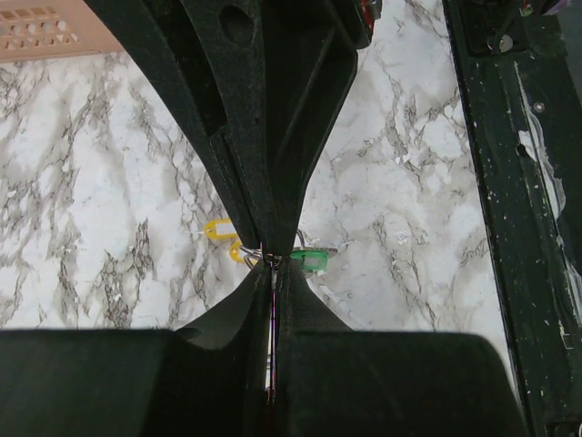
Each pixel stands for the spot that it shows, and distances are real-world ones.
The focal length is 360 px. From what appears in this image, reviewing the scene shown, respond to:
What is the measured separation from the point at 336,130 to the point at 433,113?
4.62 inches

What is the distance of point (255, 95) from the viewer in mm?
92

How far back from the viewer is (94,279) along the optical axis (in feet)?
1.292

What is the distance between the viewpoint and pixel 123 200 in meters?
0.422

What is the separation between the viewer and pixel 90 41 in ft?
1.572

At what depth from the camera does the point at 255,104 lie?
9.3 cm

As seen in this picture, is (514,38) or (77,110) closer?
(514,38)

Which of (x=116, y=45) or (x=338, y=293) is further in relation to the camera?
(x=116, y=45)

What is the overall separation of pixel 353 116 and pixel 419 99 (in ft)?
0.274

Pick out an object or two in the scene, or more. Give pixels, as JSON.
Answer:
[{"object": "green-headed key", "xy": [314, 260]}]

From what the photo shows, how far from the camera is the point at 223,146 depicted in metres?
0.109

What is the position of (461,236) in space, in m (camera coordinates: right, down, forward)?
(0.176, 0.014, 0.374)

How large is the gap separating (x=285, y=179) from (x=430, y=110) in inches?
14.34

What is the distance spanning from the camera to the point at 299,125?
128 millimetres

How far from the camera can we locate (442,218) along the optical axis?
0.382m

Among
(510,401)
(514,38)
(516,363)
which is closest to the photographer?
(510,401)

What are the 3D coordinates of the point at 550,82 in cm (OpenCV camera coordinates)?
(30.5, -16.7, 41.9)

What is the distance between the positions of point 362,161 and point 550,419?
304mm
